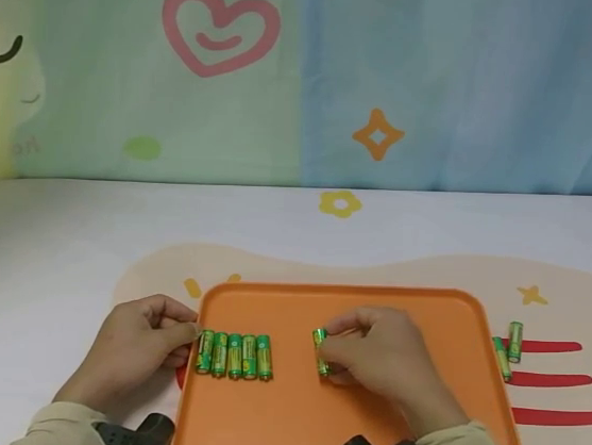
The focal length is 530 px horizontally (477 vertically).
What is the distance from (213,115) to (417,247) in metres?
0.31

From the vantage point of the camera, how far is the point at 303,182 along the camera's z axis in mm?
711

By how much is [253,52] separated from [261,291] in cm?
29.1

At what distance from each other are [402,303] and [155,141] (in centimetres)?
37.9

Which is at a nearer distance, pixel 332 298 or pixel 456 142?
pixel 332 298

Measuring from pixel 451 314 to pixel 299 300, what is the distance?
0.16m

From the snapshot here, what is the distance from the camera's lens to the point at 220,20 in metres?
0.55

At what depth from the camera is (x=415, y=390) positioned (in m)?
0.40

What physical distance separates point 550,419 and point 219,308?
342 millimetres

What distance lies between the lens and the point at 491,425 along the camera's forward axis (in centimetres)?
46.7

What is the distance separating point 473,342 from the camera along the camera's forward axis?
0.53m

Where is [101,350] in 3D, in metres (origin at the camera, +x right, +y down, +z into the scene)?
(-0.166, 0.122, 0.457)

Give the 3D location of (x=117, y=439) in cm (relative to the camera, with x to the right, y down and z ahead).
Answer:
(-14.0, 19.0, 42.1)

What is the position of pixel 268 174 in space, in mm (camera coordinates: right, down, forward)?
(-36, -72, 701)

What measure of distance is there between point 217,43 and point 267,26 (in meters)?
0.06

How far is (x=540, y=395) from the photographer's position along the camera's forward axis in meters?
0.49

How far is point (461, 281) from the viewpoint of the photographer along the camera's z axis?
60.0 centimetres

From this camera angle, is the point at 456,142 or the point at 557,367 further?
the point at 456,142

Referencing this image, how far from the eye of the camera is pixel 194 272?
609 millimetres

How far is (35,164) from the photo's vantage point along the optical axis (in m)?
0.71
